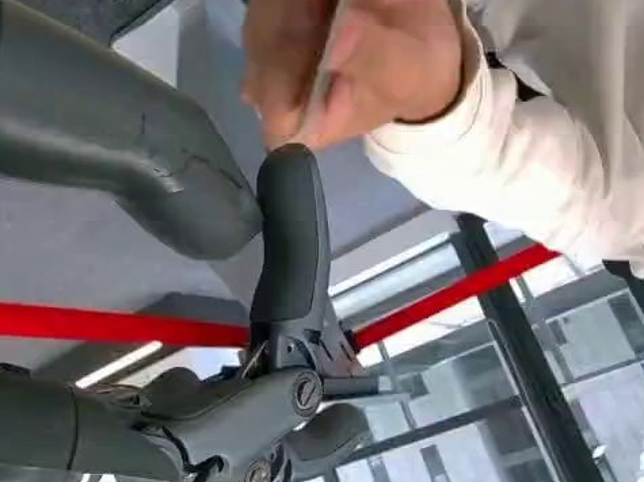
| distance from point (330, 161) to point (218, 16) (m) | 1.10 |
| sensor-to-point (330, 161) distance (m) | 2.50 |
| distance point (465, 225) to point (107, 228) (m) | 2.15 |
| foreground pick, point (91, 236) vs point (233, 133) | point (233, 133) |
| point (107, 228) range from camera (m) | 2.29 |
